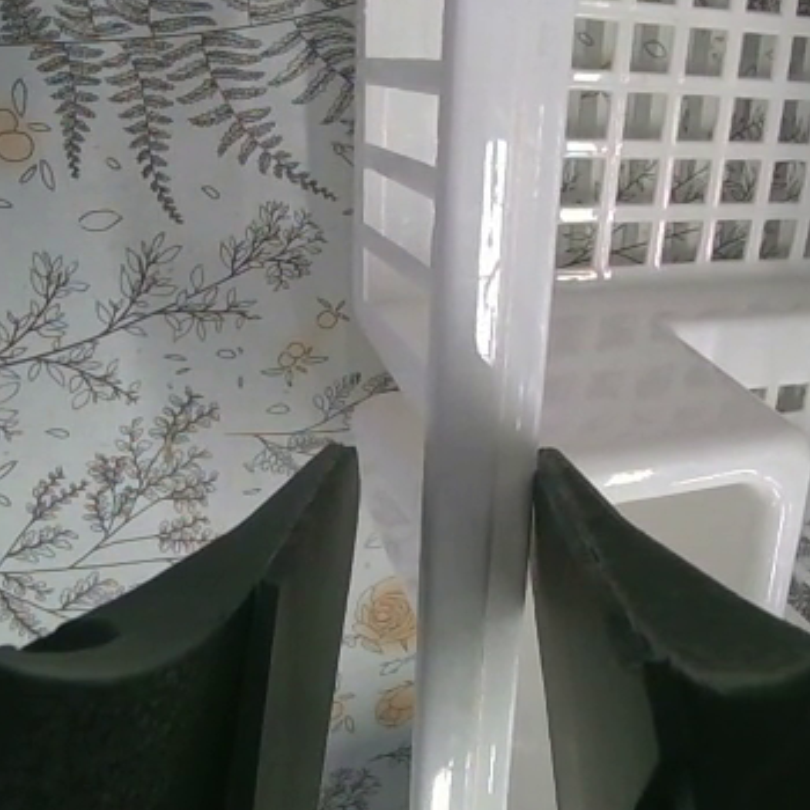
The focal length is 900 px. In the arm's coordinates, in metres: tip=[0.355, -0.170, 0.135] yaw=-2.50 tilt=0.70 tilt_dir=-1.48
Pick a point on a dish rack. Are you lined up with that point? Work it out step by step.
Dish rack: pixel (702, 86)
Going straight down, the gripper lands at: (436, 458)
Gap right in the image ~ 0.135 m
Gap up in the image ~ 0.056 m
Image right, in the arm's axes = (cos(yaw), sin(yaw)) = (cos(-2.50), sin(-2.50)) = (-0.801, -0.598)
Image up, in the arm's axes = (-sin(yaw), cos(yaw)) = (0.598, -0.801)
Move = gap right * image right + gap up * image up = 0.135 * (-0.801, -0.598) + 0.056 * (0.598, -0.801) = (-0.075, -0.126) m
Goal = tip + move = (0.355, -0.170) + (-0.075, -0.126) = (0.280, -0.296) m
Distance to move = sqrt((-0.075)**2 + (-0.126)**2) = 0.147 m
Lined up (within 0.02 m)? 0.147 >= 0.02, so no
